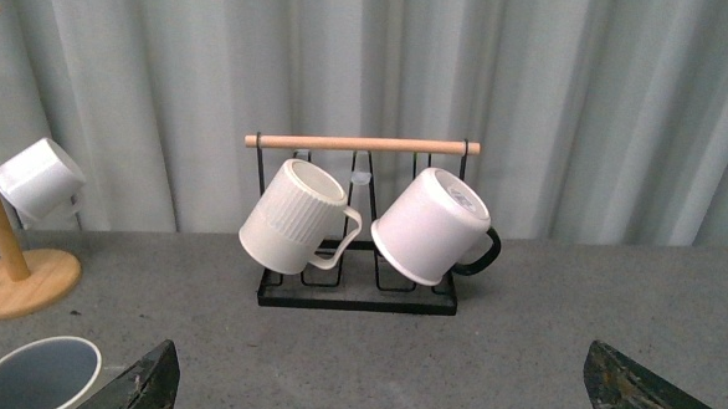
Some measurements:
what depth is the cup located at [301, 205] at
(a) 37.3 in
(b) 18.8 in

(b)

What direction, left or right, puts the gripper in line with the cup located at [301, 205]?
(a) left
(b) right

(a)

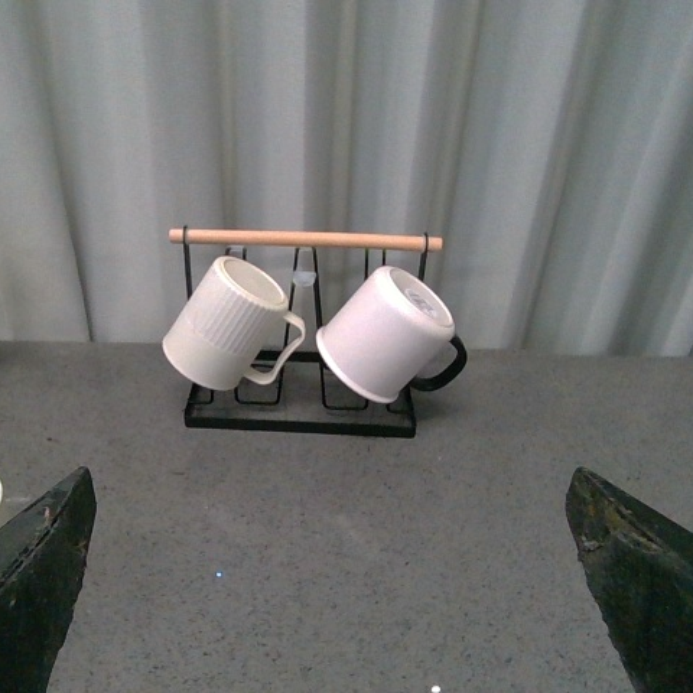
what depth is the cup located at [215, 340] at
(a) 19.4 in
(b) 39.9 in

(a)

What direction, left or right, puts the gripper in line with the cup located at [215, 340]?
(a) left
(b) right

(a)

